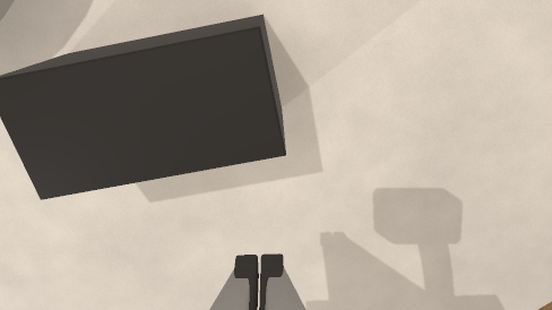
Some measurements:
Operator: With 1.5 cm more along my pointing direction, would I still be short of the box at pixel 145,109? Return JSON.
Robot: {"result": true}
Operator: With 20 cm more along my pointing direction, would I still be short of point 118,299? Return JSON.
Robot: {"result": false}
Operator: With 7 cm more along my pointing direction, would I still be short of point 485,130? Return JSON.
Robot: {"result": true}
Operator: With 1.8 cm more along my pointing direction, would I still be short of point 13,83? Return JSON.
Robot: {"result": true}
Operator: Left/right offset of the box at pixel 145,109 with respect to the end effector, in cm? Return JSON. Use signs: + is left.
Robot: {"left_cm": 3.8}
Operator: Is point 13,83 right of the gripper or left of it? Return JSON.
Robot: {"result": "left"}
